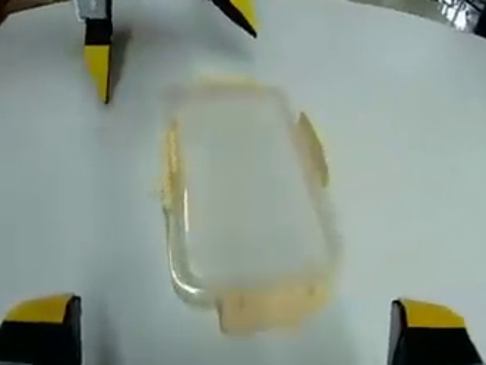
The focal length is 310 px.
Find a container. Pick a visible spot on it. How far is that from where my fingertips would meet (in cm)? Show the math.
Where the fingertips would meet: at (257, 278), depth ≈ 12.8 cm
Container: at (245, 203), depth ≈ 20.2 cm
Ahead = object depth − fingertip depth = 20.2 − 12.8 = 7.4 cm
Right of the fingertips ≈ -0.3 cm
Down from the fingertips ≈ -2.2 cm
Total distance = √(ahead² + right² + down²) = √(7.4² + (-0.3)² + (-2.2)²) = 7.7 cm
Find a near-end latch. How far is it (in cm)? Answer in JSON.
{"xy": [267, 308], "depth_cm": 15.9}
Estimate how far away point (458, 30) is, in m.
0.545
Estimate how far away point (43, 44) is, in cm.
30.0
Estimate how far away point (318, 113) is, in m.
0.268
